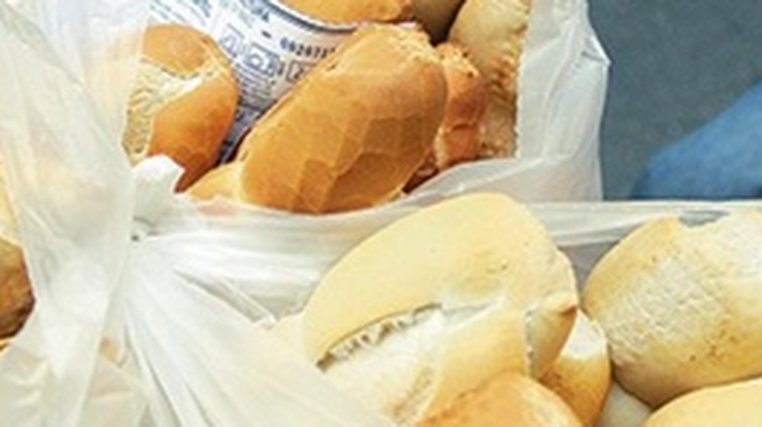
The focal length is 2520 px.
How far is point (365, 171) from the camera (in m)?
1.069
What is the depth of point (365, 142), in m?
1.059
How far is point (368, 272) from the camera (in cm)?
101.2
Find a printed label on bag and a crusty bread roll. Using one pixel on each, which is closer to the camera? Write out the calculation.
Printed label on bag: pixel (235, 18), depth ≈ 116.4 cm
Crusty bread roll: pixel (440, 307), depth ≈ 99.1 cm
Compare the depths: 99.1 < 116.4
Answer: crusty bread roll
